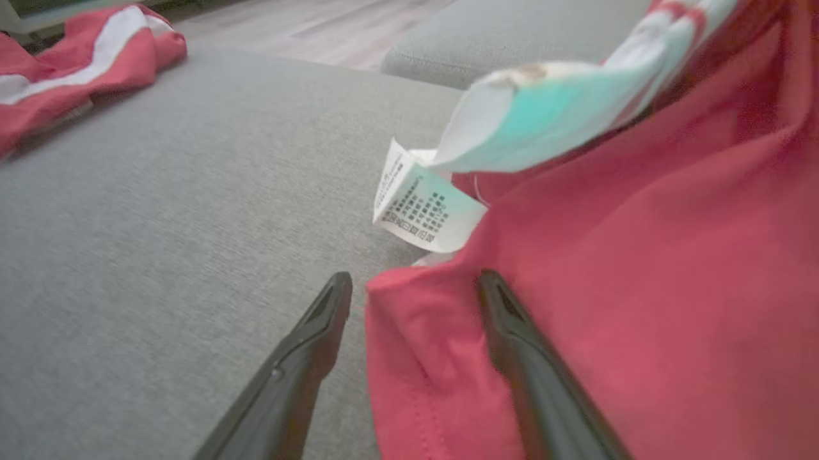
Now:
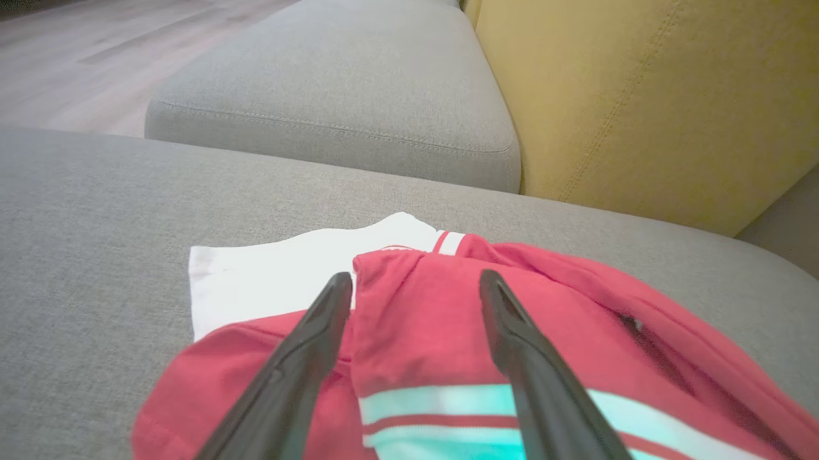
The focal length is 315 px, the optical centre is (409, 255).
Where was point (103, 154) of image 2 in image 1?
[391, 79]
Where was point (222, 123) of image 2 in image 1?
[452, 76]
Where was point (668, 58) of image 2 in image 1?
out of view
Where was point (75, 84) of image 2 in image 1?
[290, 54]
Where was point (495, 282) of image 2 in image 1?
on the gripper
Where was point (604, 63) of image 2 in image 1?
out of view
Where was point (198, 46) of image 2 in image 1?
[384, 26]
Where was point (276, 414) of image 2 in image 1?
on the gripper
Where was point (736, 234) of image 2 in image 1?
out of view
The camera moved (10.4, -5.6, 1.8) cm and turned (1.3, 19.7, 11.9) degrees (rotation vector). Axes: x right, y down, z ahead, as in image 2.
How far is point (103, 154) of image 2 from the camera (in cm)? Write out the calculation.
Same point in image 1: (391, 79)
Lens distortion: too large to triangulate
Estimated depth ≈ 24.5 cm
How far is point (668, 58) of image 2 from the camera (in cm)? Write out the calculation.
Same point in image 1: out of view, so can't triangulate
Estimated depth ≈ 29.4 cm
